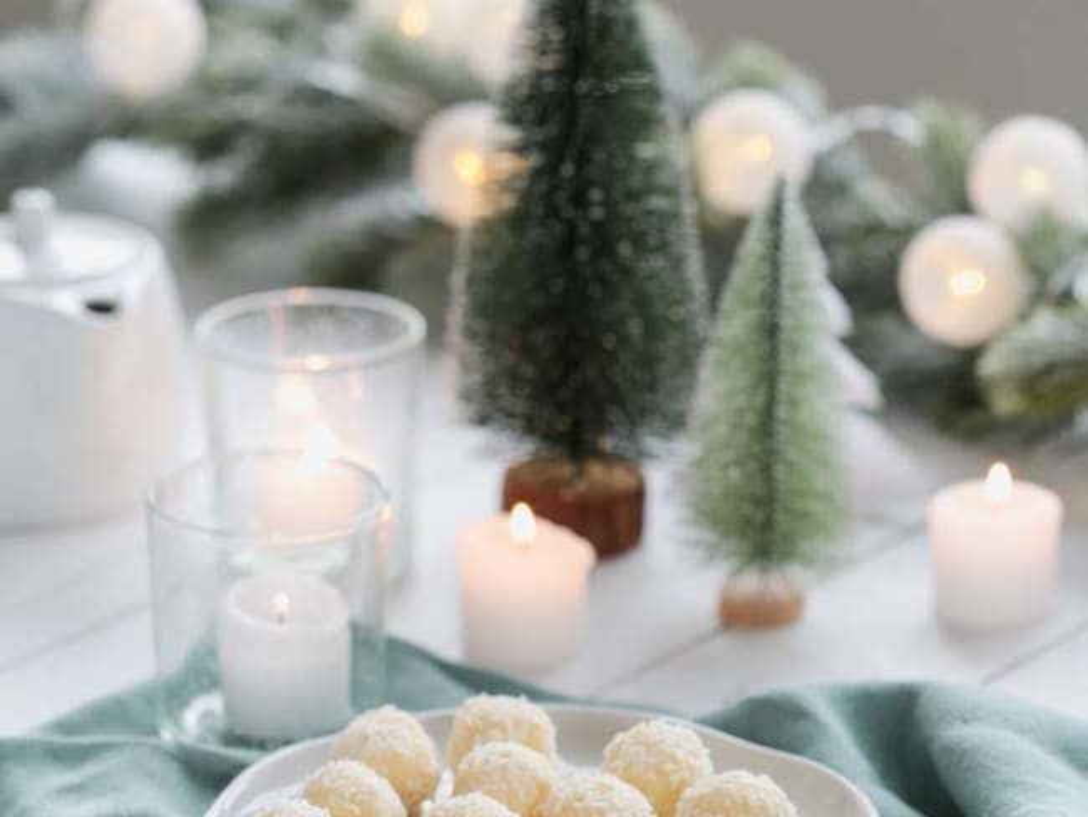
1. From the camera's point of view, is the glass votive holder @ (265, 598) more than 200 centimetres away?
No
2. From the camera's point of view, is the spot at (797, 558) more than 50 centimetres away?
Yes
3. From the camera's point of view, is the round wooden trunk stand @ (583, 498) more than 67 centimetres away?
Yes
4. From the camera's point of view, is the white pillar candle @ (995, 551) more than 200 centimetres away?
No
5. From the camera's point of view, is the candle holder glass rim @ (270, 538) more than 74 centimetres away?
Yes
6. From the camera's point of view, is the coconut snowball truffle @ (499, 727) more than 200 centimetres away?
No
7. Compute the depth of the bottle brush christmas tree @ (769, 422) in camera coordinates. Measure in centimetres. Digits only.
106.0
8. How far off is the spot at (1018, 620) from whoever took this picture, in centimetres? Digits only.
107.2
